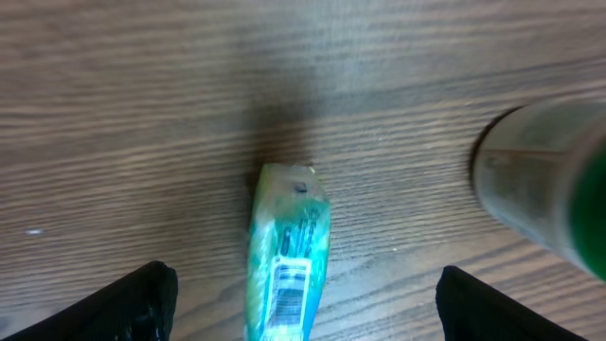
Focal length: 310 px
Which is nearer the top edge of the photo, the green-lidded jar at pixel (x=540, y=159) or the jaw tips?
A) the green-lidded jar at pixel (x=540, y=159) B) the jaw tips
A

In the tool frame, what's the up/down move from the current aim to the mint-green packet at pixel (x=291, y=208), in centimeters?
1.1 centimetres up.

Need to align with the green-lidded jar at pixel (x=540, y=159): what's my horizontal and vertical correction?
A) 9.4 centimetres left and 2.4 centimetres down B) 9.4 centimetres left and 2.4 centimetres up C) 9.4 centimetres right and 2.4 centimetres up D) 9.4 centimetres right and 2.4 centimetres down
C

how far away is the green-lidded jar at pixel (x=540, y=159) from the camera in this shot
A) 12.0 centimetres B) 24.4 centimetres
A

